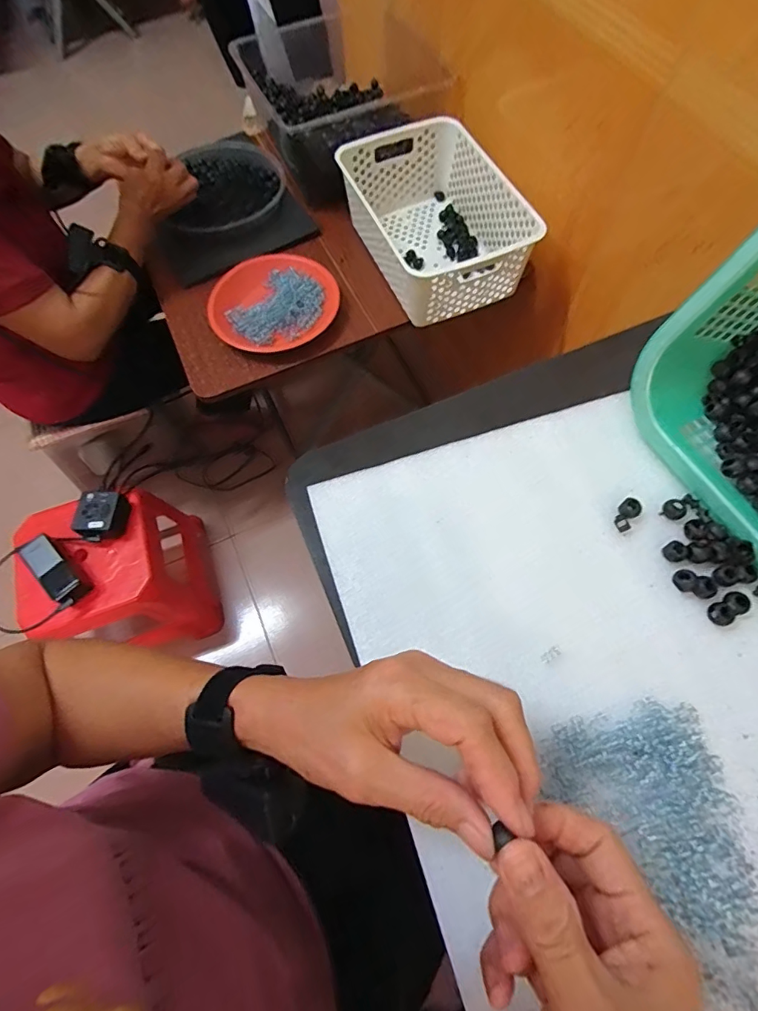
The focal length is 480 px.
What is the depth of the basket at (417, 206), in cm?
74.5
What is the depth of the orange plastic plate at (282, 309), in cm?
74.3
